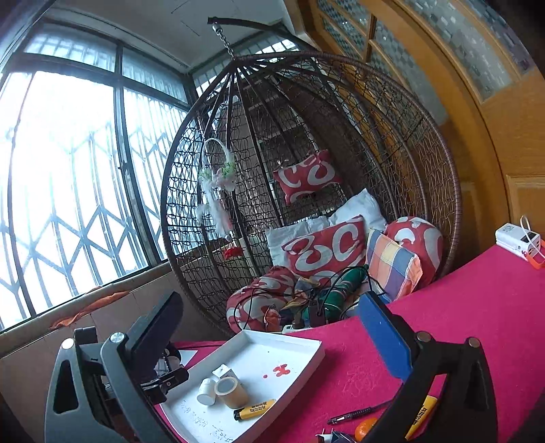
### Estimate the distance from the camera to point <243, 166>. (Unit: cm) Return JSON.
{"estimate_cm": 101.6}

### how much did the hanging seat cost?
i can't tell its price from the photo.

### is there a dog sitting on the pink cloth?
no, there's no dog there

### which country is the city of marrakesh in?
morocco

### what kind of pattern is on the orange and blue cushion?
it has a plaid, checked pattern.

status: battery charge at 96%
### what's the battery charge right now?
96%

